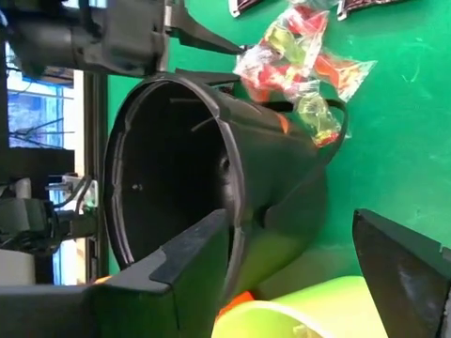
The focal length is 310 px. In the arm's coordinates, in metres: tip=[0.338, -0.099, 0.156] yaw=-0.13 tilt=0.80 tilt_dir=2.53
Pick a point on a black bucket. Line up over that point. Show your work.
Black bucket: pixel (178, 178)
Going straight down, the gripper lands at: (426, 192)
Gap right in the image ≈ -0.213 m
Gap up in the image ≈ 0.004 m
Image right, in the arm's axes = (cos(yaw), sin(yaw)) = (cos(-0.13), sin(-0.13)) = (0.992, -0.130)
Image up, in the arm's axes = (-sin(yaw), cos(yaw)) = (0.130, 0.992)
Move = gap right × image right + gap up × image up = -0.213 × (0.992, -0.130) + 0.004 × (0.130, 0.992) = (-0.211, 0.032) m
Target = tip + move = (0.338, -0.099) + (-0.211, 0.032) = (0.127, -0.067) m
Length of the move = √((-0.211)² + 0.032²) = 0.213 m
Lined up already (within 0.02 m)? 0.213 ≥ 0.02, so no
